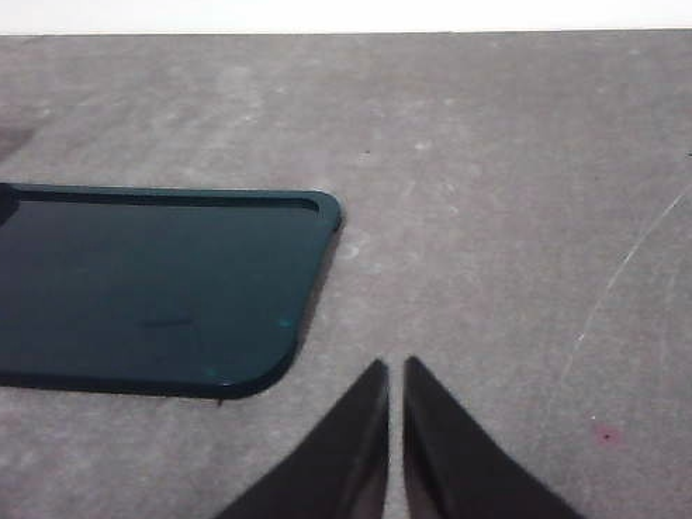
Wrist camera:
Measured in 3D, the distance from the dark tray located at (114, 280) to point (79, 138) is 0.211 meters.
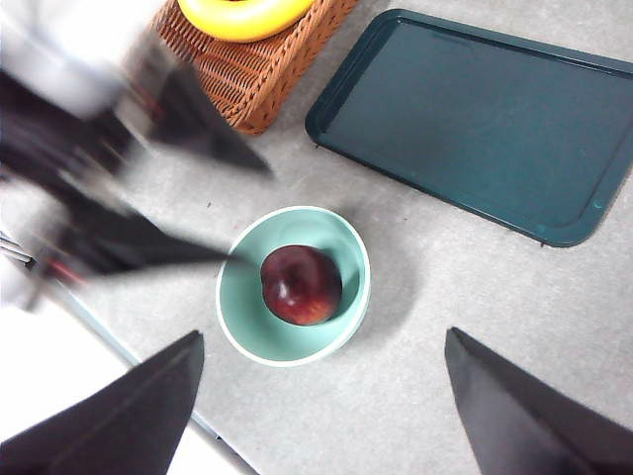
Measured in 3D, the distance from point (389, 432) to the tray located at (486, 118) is 0.263 meters.
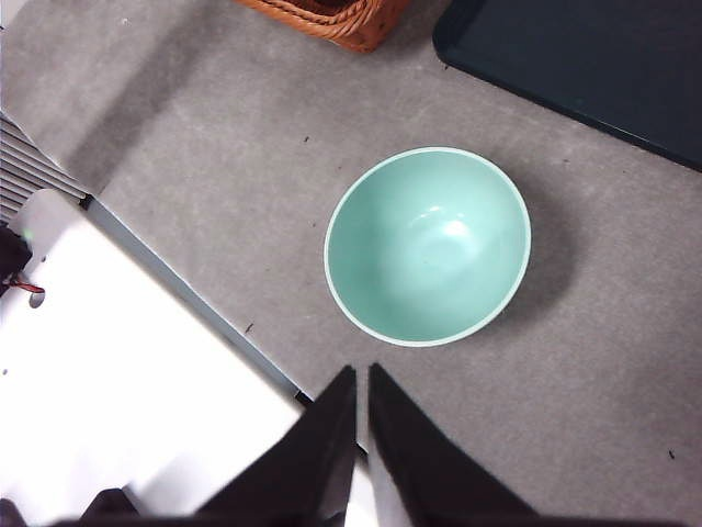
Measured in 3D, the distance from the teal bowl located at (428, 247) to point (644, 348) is 0.139 meters.
